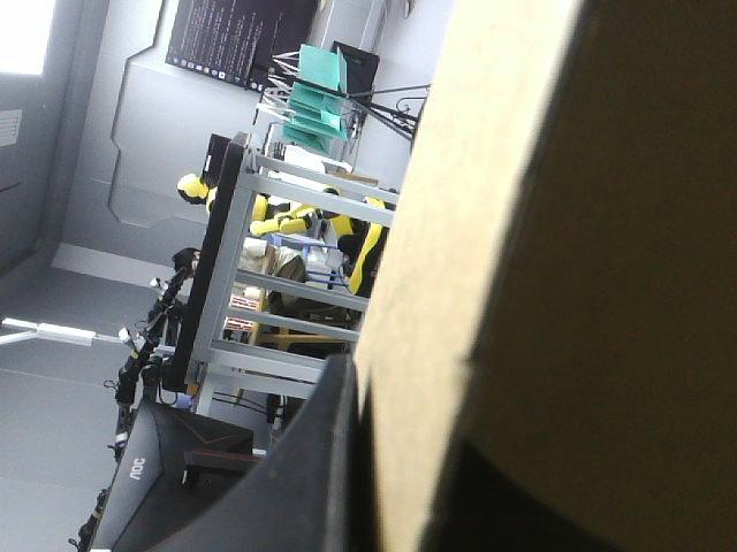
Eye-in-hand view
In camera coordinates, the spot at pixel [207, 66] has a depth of 5.21 m.
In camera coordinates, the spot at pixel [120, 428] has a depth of 1.99 m.
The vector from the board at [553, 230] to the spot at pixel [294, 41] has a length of 5.56 m.
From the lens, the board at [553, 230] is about 0.07 m away.
